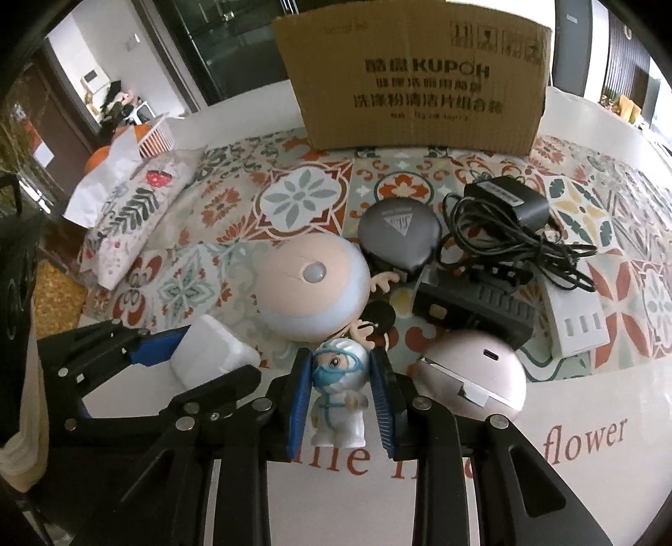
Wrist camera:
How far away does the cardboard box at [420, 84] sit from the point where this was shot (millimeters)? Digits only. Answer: 154
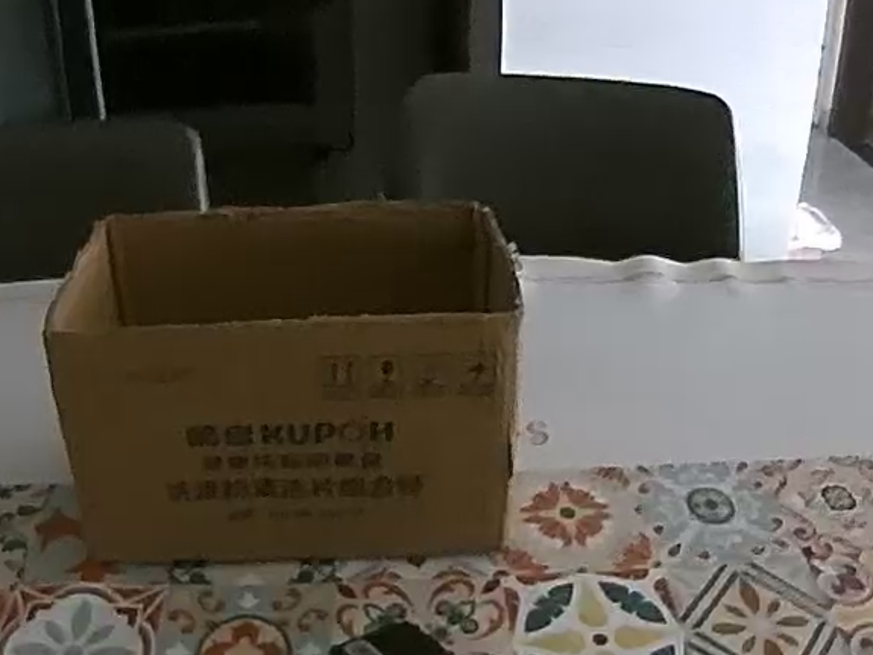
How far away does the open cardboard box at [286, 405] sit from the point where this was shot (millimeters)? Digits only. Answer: 441
